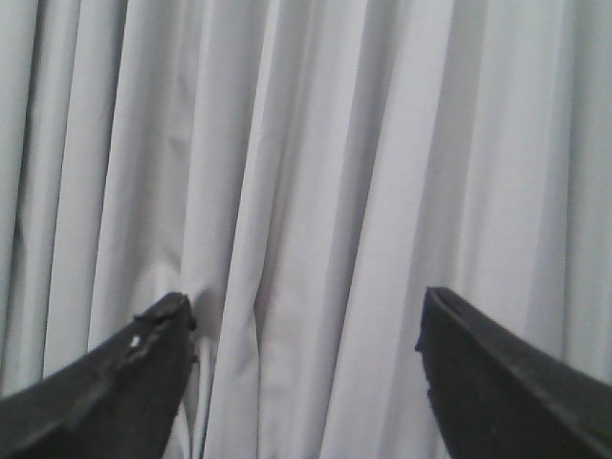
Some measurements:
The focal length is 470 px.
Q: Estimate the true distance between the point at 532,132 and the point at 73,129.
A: roughly 64.7 cm
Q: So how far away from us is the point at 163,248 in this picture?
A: I'd estimate 71.7 cm.
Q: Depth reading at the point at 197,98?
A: 67.3 cm from the camera.
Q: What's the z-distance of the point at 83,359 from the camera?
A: 8.4 cm or so.
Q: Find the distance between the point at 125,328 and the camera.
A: The depth is 9.3 cm.
